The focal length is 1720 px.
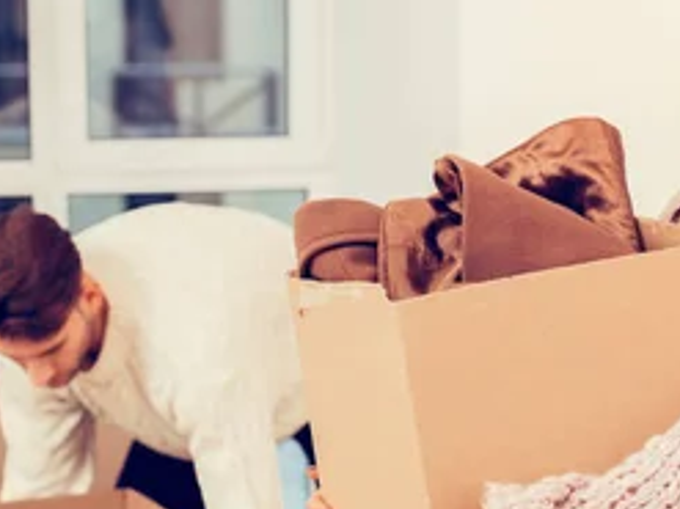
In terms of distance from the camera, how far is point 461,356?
3.85 ft

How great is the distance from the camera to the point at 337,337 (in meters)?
1.27

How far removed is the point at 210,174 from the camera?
3948 millimetres

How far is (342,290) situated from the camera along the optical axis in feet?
4.27

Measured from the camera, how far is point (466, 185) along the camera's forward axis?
1212 mm

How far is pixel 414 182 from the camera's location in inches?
125

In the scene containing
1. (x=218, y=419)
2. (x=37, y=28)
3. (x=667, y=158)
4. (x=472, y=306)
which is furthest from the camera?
(x=37, y=28)

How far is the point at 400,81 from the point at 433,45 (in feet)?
0.82

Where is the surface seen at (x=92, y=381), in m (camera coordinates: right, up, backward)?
(-0.34, -0.17, -2.36)

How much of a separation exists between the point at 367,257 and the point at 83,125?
8.75ft

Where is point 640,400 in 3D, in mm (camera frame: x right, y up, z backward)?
(215, -105, -1227)

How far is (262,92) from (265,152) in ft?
0.51

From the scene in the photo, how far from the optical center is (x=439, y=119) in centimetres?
301

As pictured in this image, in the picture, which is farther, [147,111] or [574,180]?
[147,111]

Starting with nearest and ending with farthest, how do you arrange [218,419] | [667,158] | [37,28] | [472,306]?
[472,306] → [218,419] → [667,158] → [37,28]

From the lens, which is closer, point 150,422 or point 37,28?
point 150,422

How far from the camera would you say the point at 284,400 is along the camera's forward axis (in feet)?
8.08

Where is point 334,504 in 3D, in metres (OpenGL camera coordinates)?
(0.00, -0.20, -1.38)

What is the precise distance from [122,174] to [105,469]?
0.74 m

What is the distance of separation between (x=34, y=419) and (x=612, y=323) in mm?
1413

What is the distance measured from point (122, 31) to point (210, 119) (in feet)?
0.92

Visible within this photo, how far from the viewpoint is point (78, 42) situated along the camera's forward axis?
3881mm

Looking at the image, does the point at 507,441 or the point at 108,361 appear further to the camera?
the point at 108,361
